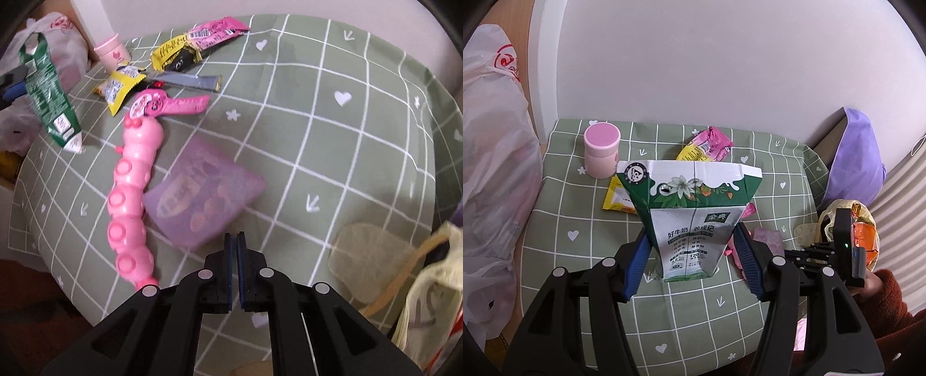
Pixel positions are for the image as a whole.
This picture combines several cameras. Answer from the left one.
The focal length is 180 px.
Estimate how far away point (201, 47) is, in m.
0.166
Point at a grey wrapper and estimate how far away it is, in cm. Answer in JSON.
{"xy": [188, 81], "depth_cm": 17.2}
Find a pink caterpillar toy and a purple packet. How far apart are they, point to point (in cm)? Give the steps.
Pink caterpillar toy: pixel (130, 197), depth ≈ 12.8 cm
Purple packet: pixel (202, 197), depth ≈ 13.4 cm
Gap across the image ≈ 5.9 cm
Depth gap = 13.4 - 12.8 = 0.6 cm
Total distance = √(gap across the image² + depth gap²) = √(5.9² + 0.6²) = 5.9 cm
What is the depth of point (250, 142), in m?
0.156
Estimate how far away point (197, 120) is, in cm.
16.6
